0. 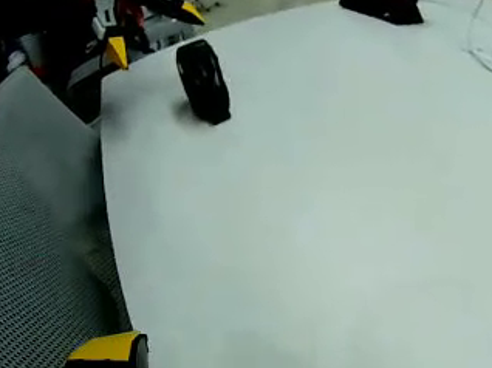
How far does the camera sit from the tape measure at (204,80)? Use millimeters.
381 millimeters
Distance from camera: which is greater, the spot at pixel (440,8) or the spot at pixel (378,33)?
the spot at pixel (440,8)
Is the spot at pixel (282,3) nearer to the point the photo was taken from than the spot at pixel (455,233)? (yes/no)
no
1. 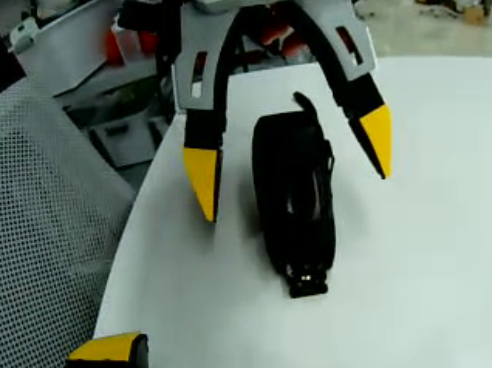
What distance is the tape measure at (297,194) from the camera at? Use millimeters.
185 millimeters
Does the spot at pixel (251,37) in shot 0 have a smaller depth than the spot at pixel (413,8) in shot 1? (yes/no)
yes
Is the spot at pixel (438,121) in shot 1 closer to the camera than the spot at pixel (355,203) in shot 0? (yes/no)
no
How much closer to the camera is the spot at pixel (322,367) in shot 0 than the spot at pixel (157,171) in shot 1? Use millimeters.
169 millimeters
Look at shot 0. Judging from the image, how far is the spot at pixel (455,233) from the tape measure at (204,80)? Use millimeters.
316 millimeters
